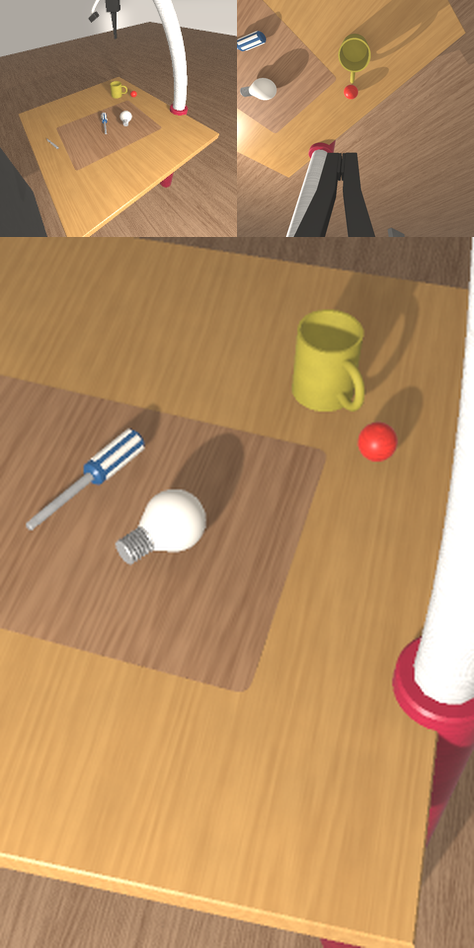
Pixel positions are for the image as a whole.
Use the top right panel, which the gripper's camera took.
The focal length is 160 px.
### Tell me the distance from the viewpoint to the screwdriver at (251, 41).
around 35 centimeters

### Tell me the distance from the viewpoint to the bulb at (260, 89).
around 39 centimeters

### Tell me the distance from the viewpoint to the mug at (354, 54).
around 39 centimeters

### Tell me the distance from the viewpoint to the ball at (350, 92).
around 41 centimeters

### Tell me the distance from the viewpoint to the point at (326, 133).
around 53 centimeters

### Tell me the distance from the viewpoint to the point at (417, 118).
around 134 centimeters

